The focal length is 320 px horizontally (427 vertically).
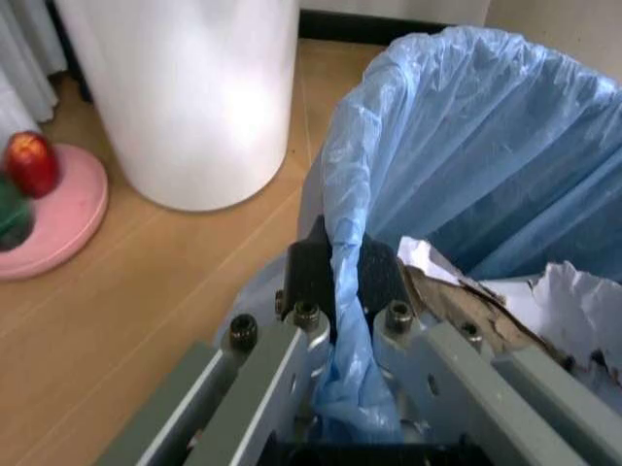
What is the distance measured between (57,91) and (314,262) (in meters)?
0.811

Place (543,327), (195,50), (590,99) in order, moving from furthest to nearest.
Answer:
(195,50) > (543,327) > (590,99)

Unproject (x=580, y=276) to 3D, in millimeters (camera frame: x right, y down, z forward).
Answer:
(173, 20, 199)

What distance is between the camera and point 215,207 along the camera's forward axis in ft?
1.803

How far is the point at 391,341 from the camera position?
8.8 cm

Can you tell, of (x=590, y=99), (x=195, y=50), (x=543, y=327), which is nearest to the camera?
(x=590, y=99)

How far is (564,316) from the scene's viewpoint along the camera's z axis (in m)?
0.203

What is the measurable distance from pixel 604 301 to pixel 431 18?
902mm

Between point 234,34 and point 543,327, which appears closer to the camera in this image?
point 543,327

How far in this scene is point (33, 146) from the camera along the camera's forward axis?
484 millimetres

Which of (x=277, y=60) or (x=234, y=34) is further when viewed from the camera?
(x=277, y=60)

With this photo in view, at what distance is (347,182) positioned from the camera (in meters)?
0.116

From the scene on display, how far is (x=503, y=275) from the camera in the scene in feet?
0.758

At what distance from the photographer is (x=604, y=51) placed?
1.561 ft

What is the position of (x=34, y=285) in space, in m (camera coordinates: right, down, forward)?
(-0.409, 0.057, 0.463)

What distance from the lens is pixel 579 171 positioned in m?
0.186

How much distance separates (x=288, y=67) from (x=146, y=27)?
8.49 inches

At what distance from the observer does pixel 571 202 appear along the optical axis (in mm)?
194

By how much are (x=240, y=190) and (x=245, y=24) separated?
0.718 ft

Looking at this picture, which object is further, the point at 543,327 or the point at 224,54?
the point at 224,54

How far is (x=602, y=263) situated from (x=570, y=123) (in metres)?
0.078

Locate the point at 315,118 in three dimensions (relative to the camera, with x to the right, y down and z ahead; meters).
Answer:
(0.015, -0.202, 0.731)

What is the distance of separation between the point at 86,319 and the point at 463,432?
523 mm
